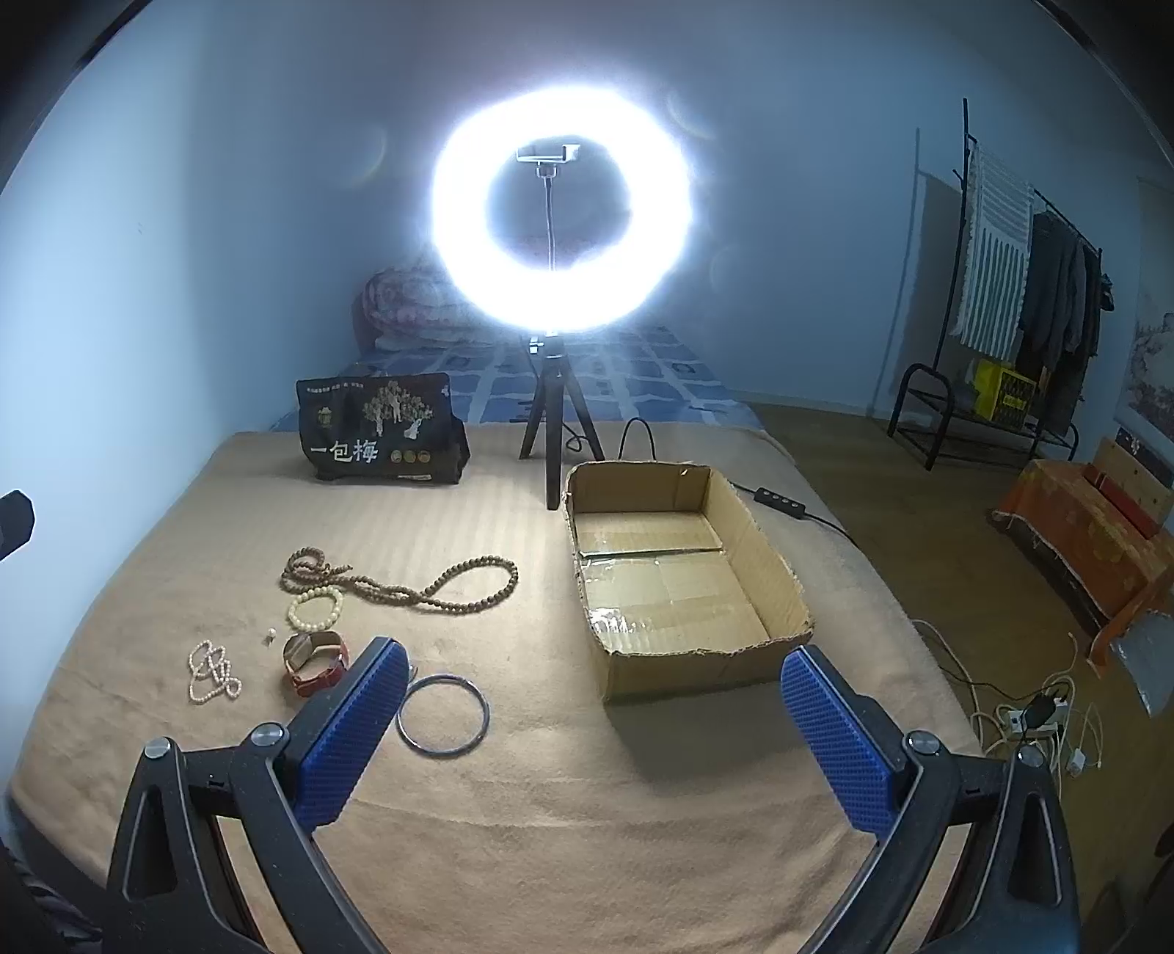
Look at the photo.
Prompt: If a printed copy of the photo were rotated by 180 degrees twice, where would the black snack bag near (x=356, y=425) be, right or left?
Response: left

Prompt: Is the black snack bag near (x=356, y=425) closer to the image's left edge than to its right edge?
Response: yes

